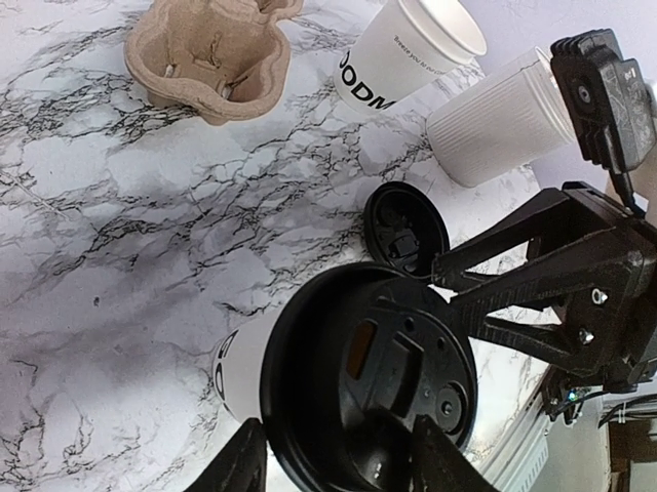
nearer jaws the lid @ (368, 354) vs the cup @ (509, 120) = The lid
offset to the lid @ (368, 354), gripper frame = Right: 0.8 cm, up: 2.2 cm, forward: 1.2 cm
